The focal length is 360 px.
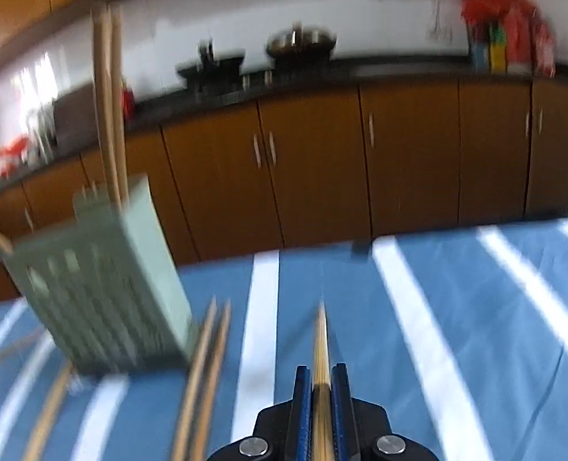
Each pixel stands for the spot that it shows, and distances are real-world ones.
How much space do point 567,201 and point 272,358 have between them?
194.4 cm

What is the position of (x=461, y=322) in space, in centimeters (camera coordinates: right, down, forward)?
(14.6, 7.3, 26.2)

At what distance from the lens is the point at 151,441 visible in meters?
0.210

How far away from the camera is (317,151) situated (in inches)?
54.36

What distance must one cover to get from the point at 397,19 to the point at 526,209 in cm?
121.6

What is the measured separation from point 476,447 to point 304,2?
6.474 ft

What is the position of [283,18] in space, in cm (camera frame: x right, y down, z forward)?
(-3.3, -112.5, 163.9)

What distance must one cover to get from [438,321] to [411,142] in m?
1.245

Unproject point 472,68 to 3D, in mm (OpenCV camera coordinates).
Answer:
(881, -833, 1444)

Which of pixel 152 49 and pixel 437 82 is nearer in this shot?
pixel 437 82

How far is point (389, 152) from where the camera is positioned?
4.547ft

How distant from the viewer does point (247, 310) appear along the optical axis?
33.0cm

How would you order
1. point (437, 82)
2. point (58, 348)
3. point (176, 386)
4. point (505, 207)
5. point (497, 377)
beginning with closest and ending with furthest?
point (497, 377) < point (176, 386) < point (58, 348) < point (437, 82) < point (505, 207)

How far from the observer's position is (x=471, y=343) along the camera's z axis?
0.238m

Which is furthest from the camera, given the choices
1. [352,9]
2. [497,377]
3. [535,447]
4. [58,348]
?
[352,9]

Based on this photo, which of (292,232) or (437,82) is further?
(292,232)

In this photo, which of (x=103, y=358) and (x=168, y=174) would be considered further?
(x=168, y=174)

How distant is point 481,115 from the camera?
4.279 ft

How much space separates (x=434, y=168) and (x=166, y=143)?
1099 millimetres

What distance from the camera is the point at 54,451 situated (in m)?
0.205

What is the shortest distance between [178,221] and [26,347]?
1.166m

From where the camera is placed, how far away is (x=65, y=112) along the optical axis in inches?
67.05

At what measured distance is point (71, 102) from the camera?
1692 millimetres
